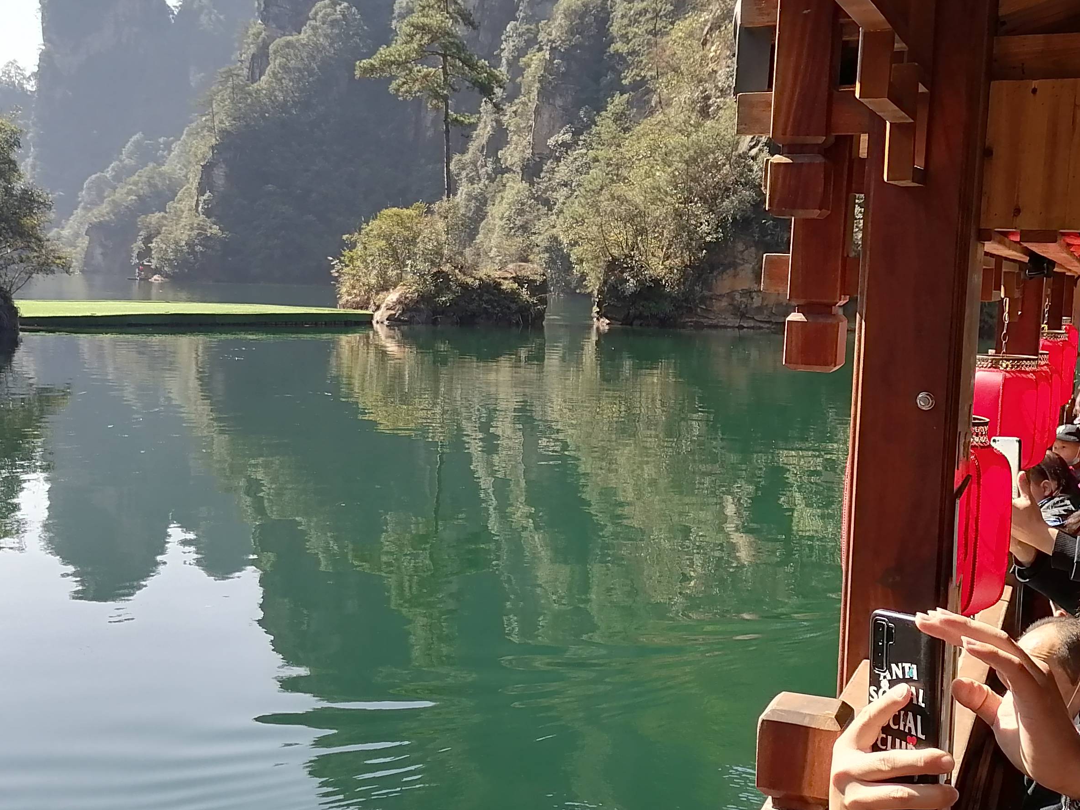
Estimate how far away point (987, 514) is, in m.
2.369
